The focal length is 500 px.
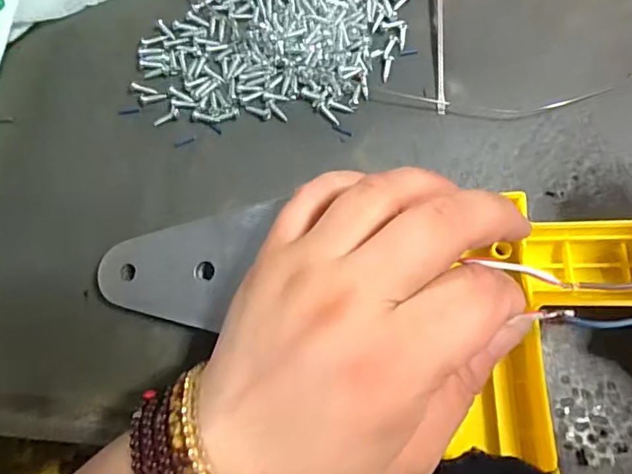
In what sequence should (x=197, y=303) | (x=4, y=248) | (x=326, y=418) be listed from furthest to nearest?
(x=4, y=248)
(x=197, y=303)
(x=326, y=418)

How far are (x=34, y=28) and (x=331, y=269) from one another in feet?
0.714

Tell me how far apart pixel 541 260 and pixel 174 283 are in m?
0.159

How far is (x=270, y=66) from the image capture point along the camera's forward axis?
0.251m

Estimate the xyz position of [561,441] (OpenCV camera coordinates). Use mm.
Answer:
(103, 85, 225)

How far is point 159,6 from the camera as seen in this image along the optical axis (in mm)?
263

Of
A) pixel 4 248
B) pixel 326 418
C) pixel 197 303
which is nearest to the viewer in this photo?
pixel 326 418

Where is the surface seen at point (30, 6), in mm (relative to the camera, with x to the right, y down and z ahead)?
(-153, -124, 254)

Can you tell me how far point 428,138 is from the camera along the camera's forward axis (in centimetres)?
24.9

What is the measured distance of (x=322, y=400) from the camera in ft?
0.499

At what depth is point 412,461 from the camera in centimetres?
16.3

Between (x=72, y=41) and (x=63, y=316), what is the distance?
145 mm

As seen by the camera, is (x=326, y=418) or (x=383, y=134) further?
(x=383, y=134)

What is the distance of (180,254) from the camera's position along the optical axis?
22.3cm

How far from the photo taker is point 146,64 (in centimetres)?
25.4

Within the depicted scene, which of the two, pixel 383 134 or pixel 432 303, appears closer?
pixel 432 303

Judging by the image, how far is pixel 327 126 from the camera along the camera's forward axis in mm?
249

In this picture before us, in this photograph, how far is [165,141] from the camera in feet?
0.819

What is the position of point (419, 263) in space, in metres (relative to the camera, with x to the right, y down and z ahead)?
(0.031, 0.007, 0.154)

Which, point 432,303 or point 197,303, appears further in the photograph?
point 197,303

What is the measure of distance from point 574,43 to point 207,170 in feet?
0.674

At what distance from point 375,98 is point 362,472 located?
17.0 centimetres

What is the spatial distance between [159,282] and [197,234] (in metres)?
0.027
